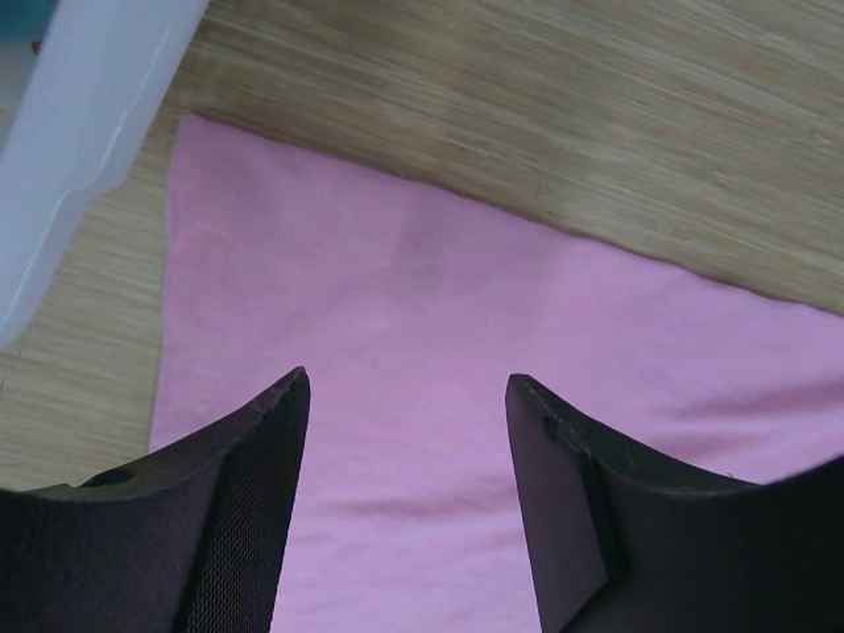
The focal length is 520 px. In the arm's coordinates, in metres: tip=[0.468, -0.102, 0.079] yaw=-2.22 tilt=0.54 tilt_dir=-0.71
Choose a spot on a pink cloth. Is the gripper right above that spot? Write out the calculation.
Pink cloth: pixel (412, 296)
Going straight down, the gripper lands at: (407, 315)
Offset right in the picture ≈ 0.003 m
Offset up in the picture ≈ 0.008 m
Picture right, in the arm's axes = (cos(yaw), sin(yaw)) = (cos(-2.22), sin(-2.22)) = (-0.605, -0.797)
Picture up, in the arm's axes = (-sin(yaw), cos(yaw)) = (0.797, -0.605)
Move = offset right * picture right + offset up * picture up = 0.003 * (-0.605, -0.797) + 0.008 * (0.797, -0.605) = (0.005, -0.007) m
Goal = tip + move = (0.468, -0.102) + (0.005, -0.007) = (0.473, -0.109) m
Distance to move = sqrt(0.005^2 + (-0.007)^2) = 0.009 m
Lined up (within 0.02 m)? 0.009 < 0.02, so yes
